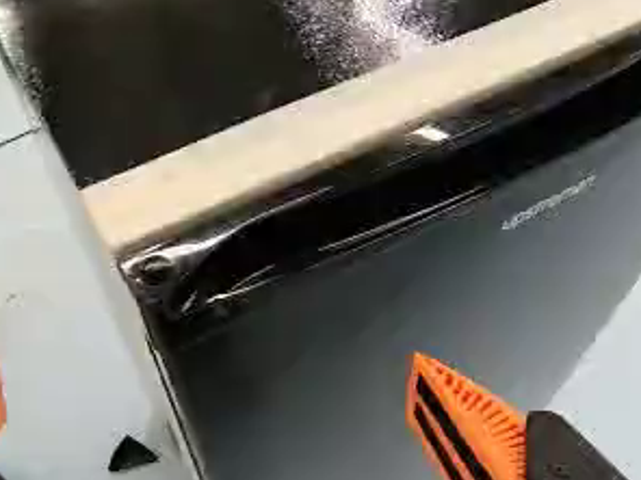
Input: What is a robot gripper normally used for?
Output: A robot gripper is normally used for grasping and moving objects.
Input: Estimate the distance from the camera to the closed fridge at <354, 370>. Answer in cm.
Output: 33.0 cm
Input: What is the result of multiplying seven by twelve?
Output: Eighty-four
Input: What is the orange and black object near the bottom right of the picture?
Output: A gripper finger
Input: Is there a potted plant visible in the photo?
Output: No, there is no potted plant visible in the photo.
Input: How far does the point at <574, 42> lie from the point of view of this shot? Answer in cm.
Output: 33.0 cm
